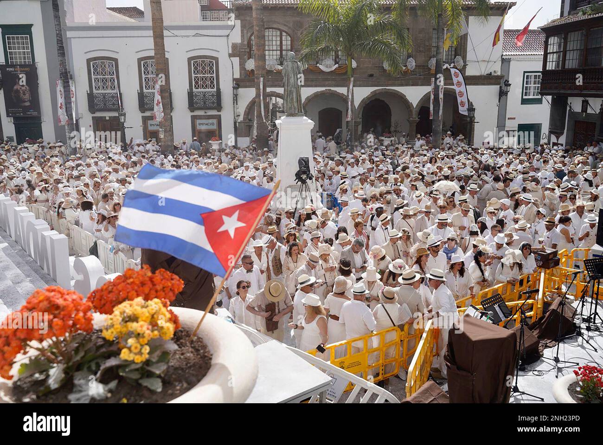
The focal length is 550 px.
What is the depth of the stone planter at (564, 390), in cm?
554.3
